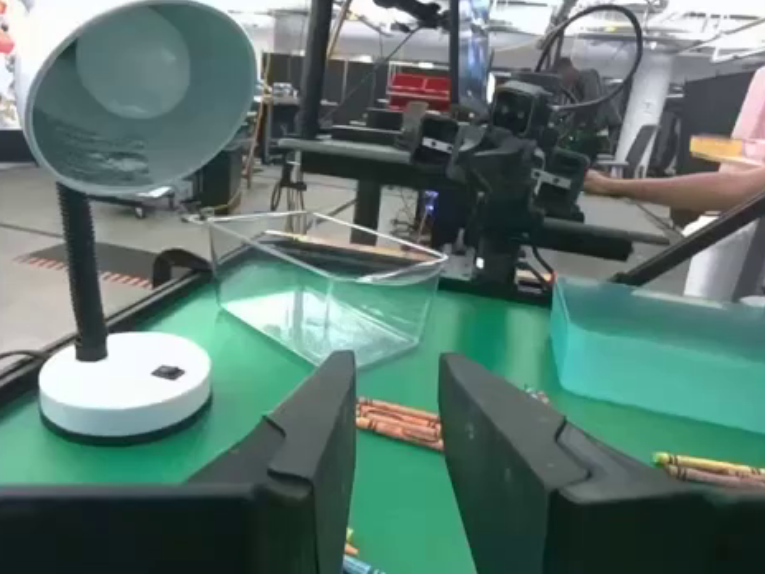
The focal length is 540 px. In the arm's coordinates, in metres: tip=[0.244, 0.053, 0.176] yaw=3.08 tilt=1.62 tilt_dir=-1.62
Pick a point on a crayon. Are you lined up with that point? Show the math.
Crayon: pixel (721, 467)
Spot straight below the gripper: below the picture
Gap right in the picture ≈ 0.286 m
Gap up in the picture ≈ 0.242 m
Picture right, in the arm's axes = (cos(yaw), sin(yaw)) = (cos(3.08), sin(3.08)) = (-0.998, 0.062)
Picture up, in the arm's axes = (-sin(yaw), cos(yaw)) = (-0.062, -0.998)
Move = gap right × picture right + gap up × picture up = 0.286 × (-0.998, 0.062) + 0.242 × (-0.062, -0.998) = (-0.300, -0.224) m
Goal = tip + move = (0.244, 0.053) + (-0.300, -0.224) = (-0.056, -0.171) m
Distance to move = √((-0.300)² + (-0.224)²) = 0.374 m
Lined up (within 0.02 m)? 0.374 ≥ 0.02, so no
